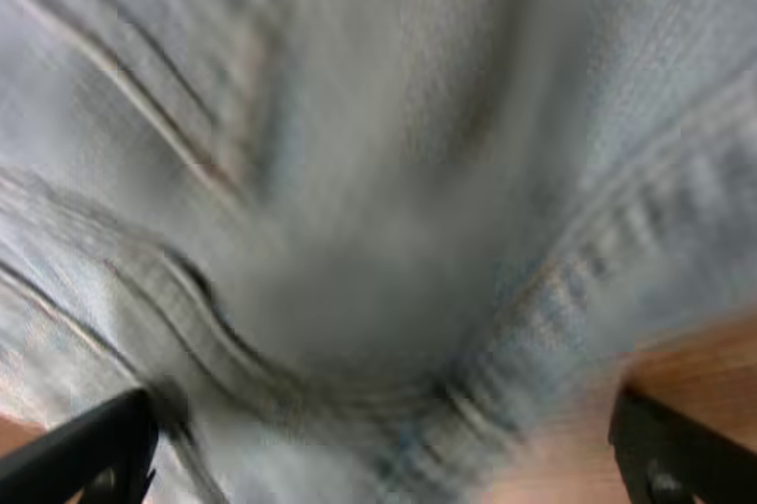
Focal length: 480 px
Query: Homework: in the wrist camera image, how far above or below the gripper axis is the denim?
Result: 0.035 m up.
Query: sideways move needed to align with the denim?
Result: 0.011 m to the left.
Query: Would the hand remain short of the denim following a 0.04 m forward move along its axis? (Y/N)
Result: N.
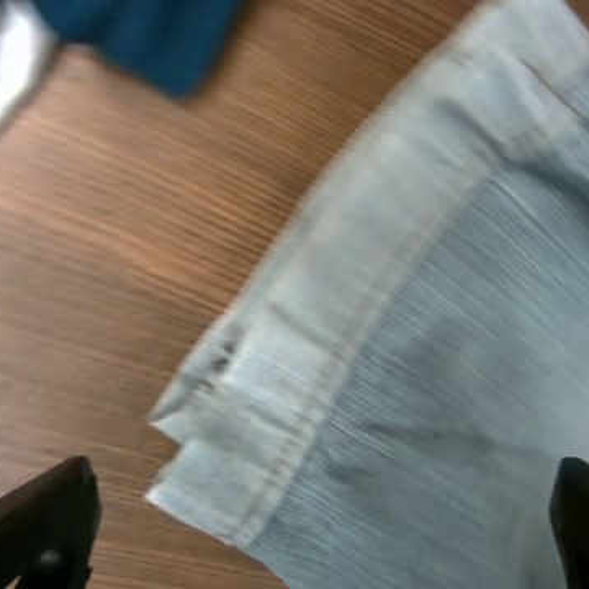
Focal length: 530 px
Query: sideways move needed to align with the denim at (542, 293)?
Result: 0.083 m to the right.
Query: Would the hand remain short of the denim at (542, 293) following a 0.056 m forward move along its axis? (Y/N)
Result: Y.
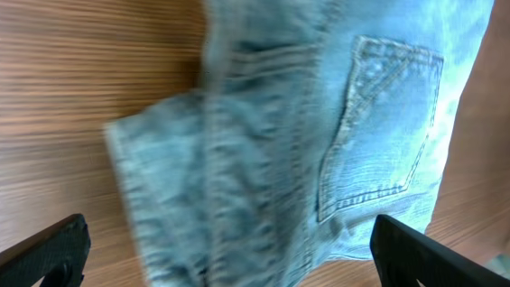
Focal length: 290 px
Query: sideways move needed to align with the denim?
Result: 0.033 m to the right.
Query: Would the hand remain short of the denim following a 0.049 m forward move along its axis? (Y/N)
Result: Y.
